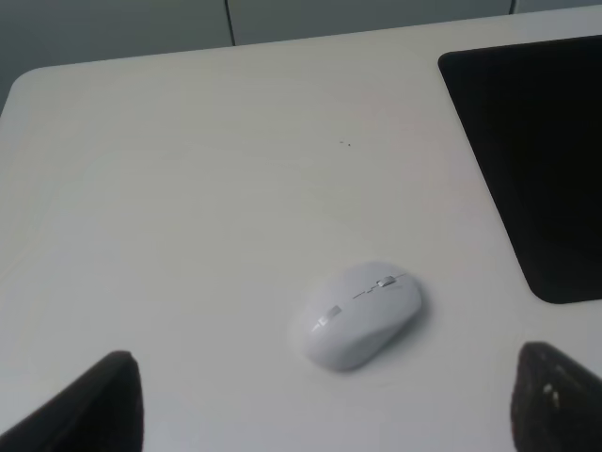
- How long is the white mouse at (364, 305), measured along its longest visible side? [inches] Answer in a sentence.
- The length of the white mouse at (364, 305) is about 3.9 in.
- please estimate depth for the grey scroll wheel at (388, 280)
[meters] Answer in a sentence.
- The z-distance from the camera to the grey scroll wheel at (388, 280) is 0.418 m.
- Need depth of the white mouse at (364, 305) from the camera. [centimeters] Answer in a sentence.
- The depth of the white mouse at (364, 305) is 40.0 cm.
